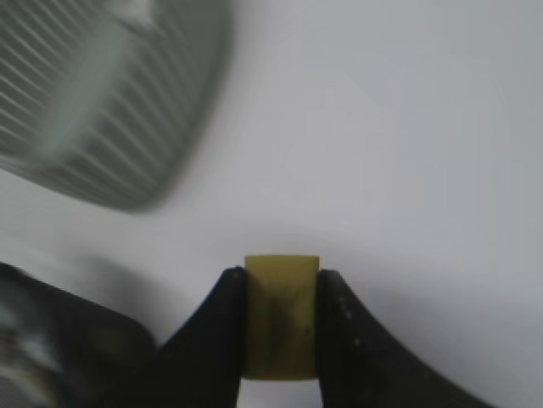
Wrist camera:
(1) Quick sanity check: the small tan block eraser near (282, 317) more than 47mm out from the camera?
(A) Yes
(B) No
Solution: (A) Yes
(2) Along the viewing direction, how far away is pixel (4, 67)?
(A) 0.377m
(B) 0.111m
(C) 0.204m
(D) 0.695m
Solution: (A) 0.377m
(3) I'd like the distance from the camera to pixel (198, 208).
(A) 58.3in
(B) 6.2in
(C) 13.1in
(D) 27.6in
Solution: (C) 13.1in
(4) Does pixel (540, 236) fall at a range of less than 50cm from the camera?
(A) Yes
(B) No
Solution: (A) Yes
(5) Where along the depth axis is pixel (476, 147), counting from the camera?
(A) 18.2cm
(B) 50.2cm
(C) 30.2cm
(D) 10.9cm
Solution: (C) 30.2cm
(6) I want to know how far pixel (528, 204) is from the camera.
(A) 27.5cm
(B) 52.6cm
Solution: (A) 27.5cm
